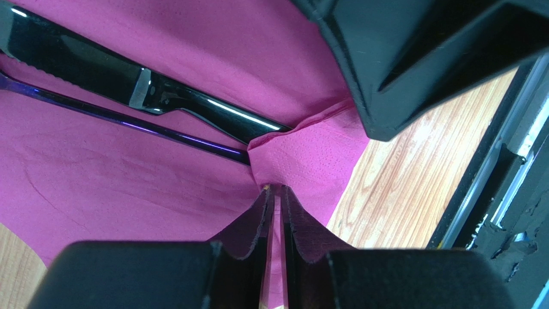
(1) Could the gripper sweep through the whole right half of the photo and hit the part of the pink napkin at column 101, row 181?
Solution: No.
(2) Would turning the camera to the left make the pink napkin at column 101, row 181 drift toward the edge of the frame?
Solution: No.
